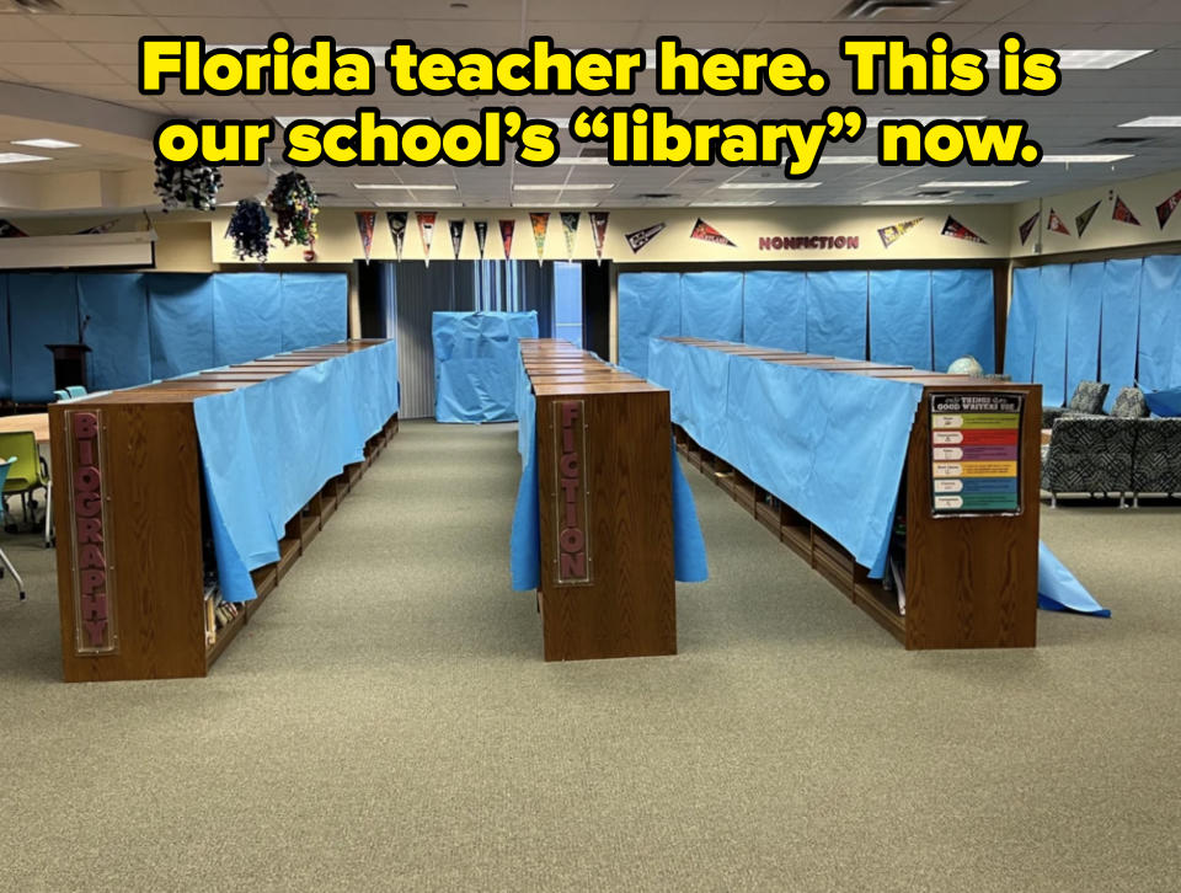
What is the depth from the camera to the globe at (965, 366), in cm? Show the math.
Edges: (947, 367), (983, 370)
True size across the view ≈ 36.9 cm
Size in pixels = √((983 − 947)² + (370 − 367)²) = 36 px
Focal length ≈ 1180 px
Distance = focal length × true size / size in pixels = 1180 × 36.9 / 36 = 1209.5 cm
